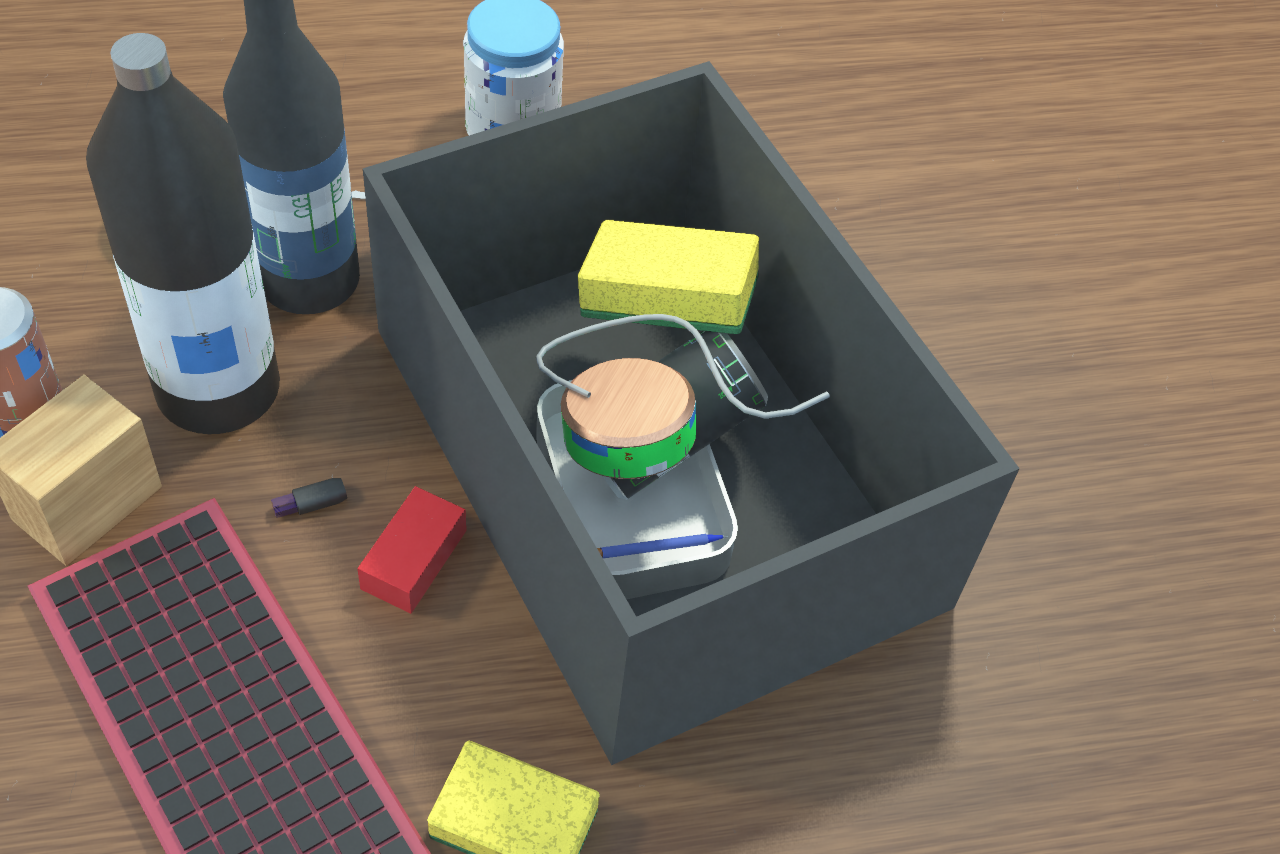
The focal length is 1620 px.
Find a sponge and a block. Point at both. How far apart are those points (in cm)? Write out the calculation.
Sponge: at (510, 807), depth: about 96.5 cm
Block: at (75, 469), depth: about 101.7 cm
Difference across the image: about 34.1 cm
Depth difference = 101.7 - 96.5 = 5.2 cm
Distance = sqrt(difference across the image^2 + depth difference^2) = sqrt(34.1^2 + 5.2^2) = 34.5 cm
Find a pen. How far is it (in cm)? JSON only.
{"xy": [658, 545], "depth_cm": 107.0}
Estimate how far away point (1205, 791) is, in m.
1.032
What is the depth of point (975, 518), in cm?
98.6
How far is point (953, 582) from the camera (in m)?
1.056
